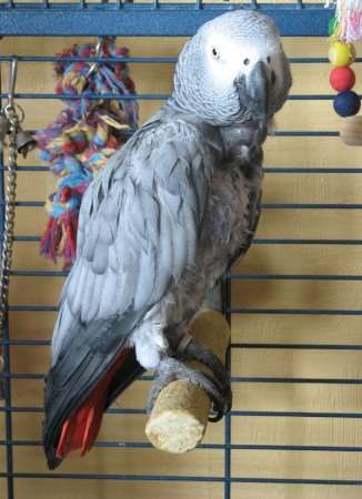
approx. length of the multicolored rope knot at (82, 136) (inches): 6
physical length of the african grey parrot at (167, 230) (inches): 13
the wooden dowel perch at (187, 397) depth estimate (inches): 27
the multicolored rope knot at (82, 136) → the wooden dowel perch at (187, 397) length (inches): 8
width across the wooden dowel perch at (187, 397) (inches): 1
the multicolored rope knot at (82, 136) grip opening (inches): 2
